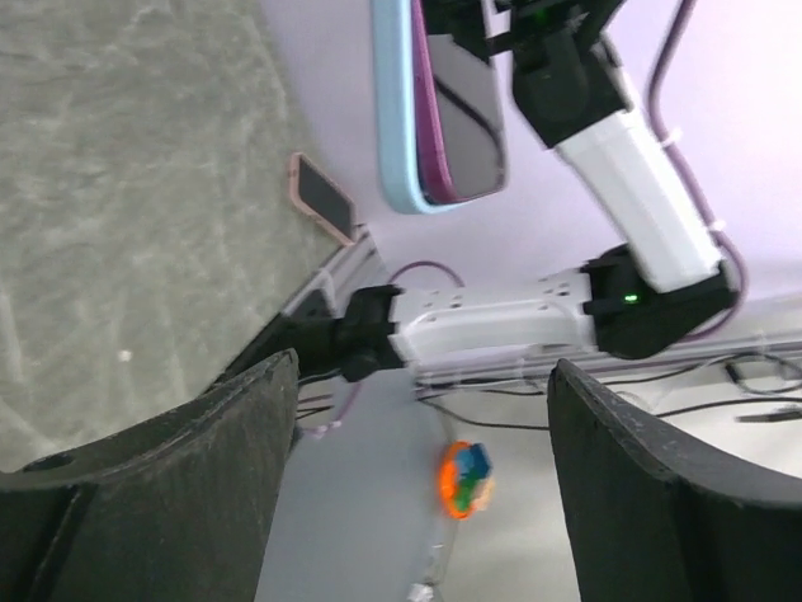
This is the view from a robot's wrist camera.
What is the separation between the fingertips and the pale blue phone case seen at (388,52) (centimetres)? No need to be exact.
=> 8
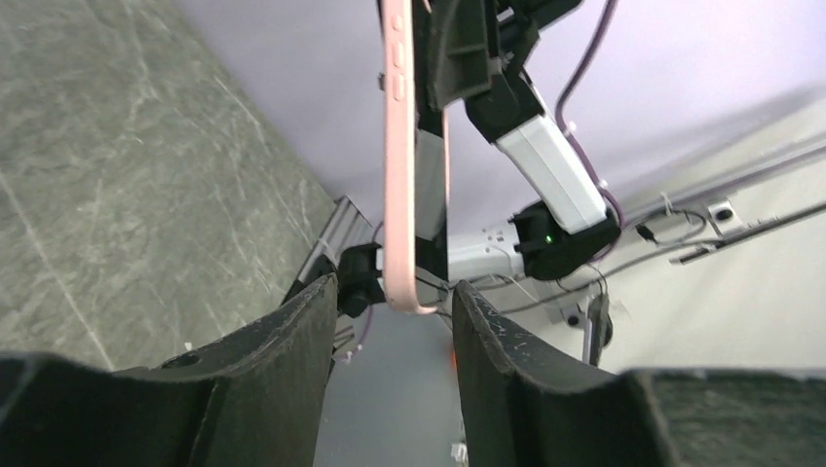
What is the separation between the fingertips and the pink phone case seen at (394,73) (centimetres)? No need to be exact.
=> 8
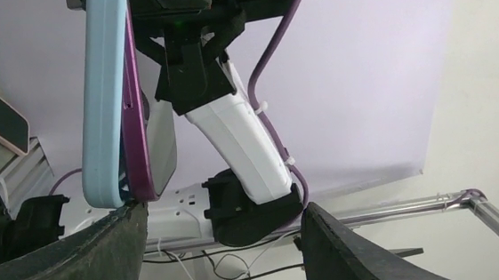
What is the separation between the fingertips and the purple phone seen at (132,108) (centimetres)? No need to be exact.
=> 5
